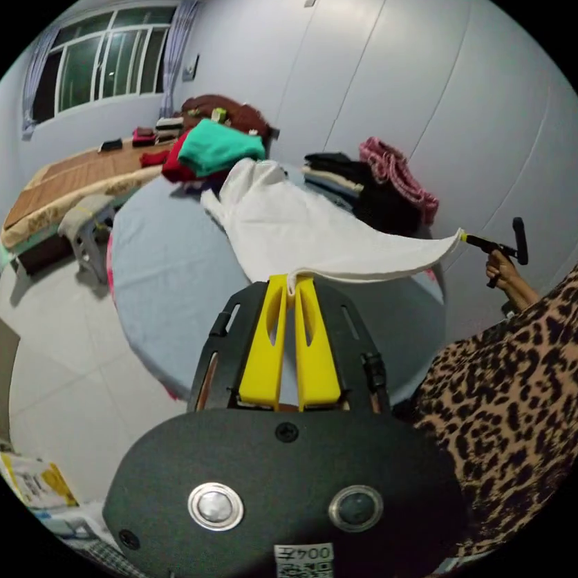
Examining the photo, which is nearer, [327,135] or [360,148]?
[360,148]

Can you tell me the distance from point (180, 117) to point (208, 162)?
86.58 inches

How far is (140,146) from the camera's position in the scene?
4.801 feet

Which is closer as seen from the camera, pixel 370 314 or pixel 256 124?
pixel 370 314

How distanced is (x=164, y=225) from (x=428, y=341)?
3.134 feet

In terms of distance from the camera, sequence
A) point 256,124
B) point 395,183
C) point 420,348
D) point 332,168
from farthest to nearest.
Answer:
point 256,124 > point 332,168 > point 395,183 > point 420,348

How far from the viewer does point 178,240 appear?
1.668ft

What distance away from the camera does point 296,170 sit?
116.1 centimetres

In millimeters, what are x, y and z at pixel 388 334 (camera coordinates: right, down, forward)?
(294, 135, 523)

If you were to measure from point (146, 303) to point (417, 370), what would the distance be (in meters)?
0.729

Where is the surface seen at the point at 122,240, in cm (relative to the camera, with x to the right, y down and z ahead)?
(-49.5, -13.8, 43.7)

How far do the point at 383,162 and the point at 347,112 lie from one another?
583mm

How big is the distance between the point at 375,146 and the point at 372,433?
49.77 inches

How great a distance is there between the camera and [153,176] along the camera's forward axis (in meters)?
1.154

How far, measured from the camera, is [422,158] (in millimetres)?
859

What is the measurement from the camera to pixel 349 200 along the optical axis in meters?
0.966

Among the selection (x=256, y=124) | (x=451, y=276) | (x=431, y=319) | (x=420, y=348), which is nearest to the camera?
(x=420, y=348)

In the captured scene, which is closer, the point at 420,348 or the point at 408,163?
the point at 420,348

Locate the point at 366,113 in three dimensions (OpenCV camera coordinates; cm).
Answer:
(51.6, -114.6, 90.0)

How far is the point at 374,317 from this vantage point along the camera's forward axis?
1.800 ft

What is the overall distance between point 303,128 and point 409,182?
1005mm

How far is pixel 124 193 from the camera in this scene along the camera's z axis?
3.682 ft

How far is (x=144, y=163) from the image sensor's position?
1.192 m
